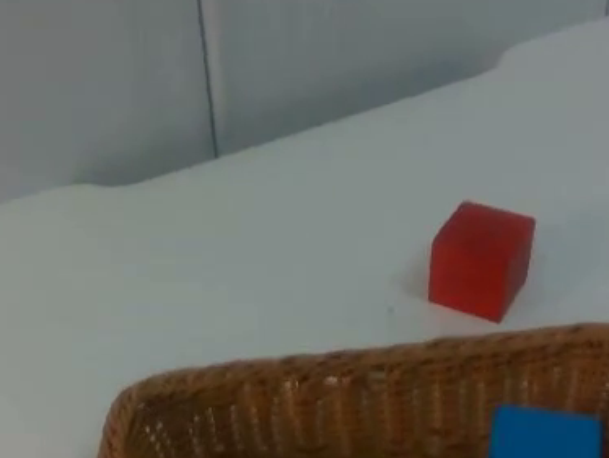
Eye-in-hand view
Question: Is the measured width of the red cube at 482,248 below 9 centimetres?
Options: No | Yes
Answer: Yes

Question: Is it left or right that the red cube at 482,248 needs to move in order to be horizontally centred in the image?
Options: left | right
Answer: left

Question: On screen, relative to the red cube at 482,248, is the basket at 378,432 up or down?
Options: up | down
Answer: down

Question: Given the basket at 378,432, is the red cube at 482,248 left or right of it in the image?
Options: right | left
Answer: right

